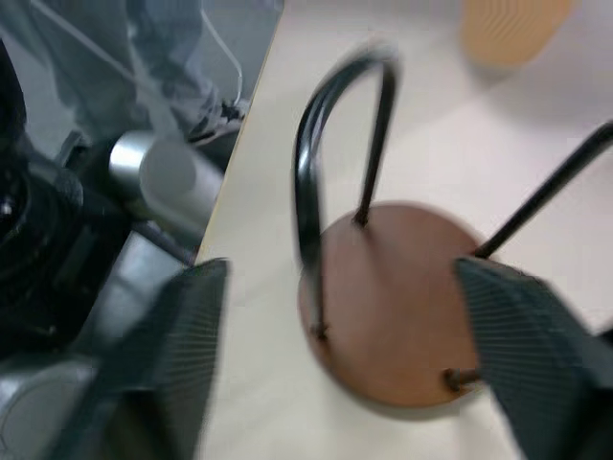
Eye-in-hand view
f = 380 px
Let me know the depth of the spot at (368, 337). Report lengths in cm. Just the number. 18.7
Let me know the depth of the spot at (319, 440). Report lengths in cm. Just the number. 17.3
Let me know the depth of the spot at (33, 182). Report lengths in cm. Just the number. 29.2
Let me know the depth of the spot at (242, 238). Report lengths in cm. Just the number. 21.9
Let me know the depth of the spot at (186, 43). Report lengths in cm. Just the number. 91.8
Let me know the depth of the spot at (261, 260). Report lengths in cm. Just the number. 21.3
